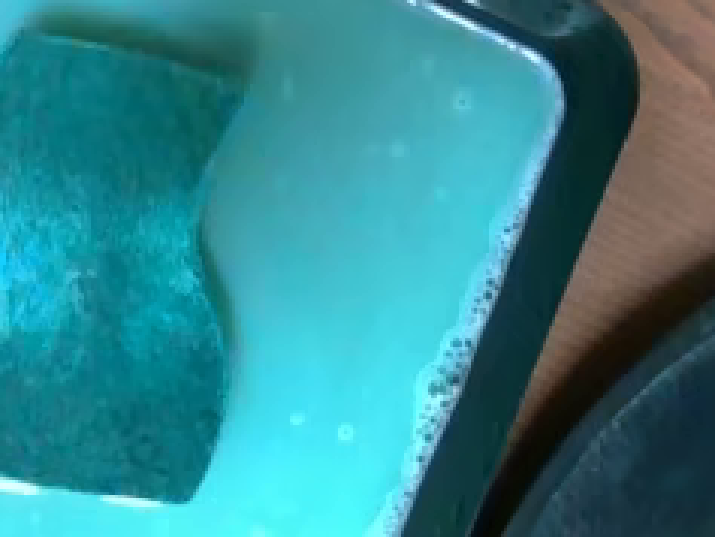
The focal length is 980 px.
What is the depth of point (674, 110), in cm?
31.6
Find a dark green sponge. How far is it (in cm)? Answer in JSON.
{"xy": [98, 125], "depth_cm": 25.3}
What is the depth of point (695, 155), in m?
0.317
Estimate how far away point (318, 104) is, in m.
0.287
